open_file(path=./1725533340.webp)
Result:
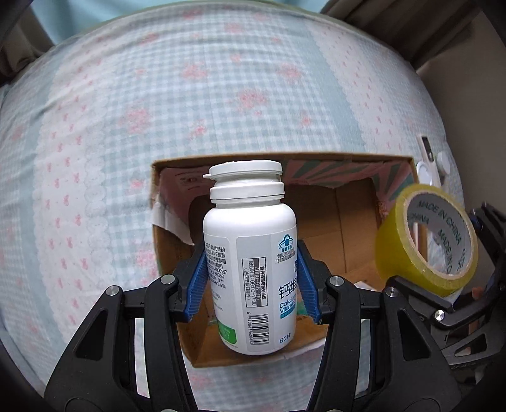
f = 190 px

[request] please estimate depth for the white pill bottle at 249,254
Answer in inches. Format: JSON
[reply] {"answer_in": 2.9}
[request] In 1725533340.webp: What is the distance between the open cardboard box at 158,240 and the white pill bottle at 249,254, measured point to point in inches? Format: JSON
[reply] {"answer_in": 3.2}
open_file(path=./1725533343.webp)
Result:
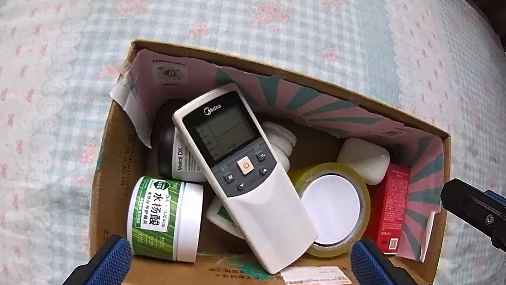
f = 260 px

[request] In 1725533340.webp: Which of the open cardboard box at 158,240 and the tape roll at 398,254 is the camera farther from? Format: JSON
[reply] {"answer": "open cardboard box"}
